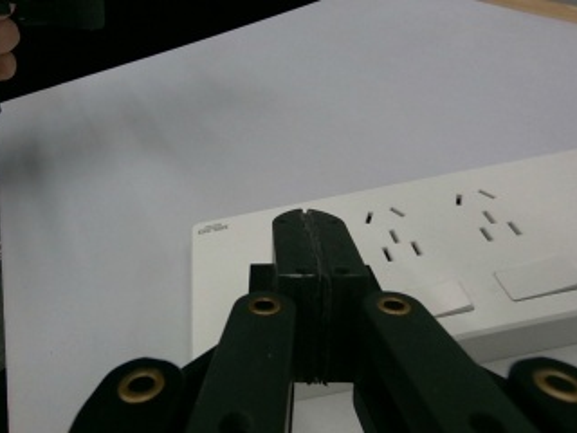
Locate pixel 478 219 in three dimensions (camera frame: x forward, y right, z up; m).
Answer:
(0.177, 0.084, -0.001)

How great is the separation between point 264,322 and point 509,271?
0.13 meters

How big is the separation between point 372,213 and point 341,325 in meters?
0.11

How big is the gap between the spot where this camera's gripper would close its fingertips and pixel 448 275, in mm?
77

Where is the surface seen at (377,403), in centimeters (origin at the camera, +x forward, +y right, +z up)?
(6.7, 1.5, -3.2)

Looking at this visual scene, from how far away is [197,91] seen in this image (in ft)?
1.17

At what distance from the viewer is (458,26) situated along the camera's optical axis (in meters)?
0.39

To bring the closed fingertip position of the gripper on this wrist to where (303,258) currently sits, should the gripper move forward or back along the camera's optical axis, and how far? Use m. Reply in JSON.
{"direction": "back", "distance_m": 0.029}

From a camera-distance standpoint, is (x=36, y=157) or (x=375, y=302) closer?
(x=375, y=302)

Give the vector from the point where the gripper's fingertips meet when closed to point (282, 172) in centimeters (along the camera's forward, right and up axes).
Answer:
(14.3, -0.8, 3.5)

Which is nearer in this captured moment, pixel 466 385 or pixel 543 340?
pixel 466 385

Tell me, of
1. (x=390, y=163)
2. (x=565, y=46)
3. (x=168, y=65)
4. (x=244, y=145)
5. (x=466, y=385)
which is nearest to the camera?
(x=466, y=385)

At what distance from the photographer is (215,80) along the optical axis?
0.37m

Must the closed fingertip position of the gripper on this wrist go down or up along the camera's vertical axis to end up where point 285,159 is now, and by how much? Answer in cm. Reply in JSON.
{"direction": "up", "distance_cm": 4.5}

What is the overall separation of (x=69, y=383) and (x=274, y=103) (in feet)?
0.80

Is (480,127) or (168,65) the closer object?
(480,127)

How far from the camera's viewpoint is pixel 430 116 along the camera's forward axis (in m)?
0.28

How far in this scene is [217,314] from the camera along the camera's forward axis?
0.16 metres

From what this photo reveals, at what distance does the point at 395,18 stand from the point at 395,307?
0.43 metres

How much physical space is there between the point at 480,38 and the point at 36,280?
405 mm

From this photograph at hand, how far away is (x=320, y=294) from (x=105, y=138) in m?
0.29

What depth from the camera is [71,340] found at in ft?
0.59

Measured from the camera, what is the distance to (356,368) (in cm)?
7.8

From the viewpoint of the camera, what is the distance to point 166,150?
28.8cm

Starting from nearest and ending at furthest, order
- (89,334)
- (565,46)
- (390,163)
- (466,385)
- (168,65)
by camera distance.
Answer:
(466,385), (89,334), (390,163), (565,46), (168,65)

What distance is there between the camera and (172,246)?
0.22 meters

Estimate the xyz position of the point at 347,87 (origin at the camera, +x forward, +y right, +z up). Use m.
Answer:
(0.328, 0.048, 0.107)
